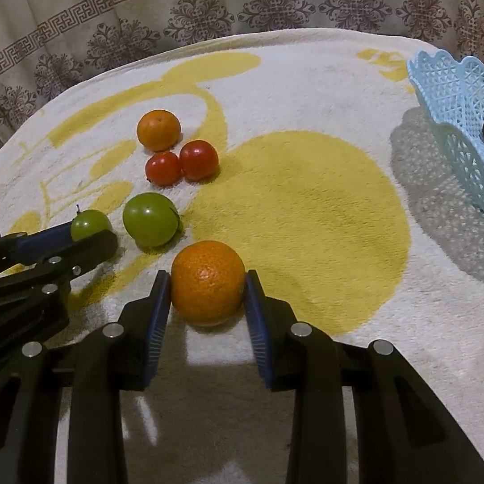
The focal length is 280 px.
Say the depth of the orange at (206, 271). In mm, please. 108 millimetres or so.
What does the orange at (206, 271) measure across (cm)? 3.1 centimetres, roughly.
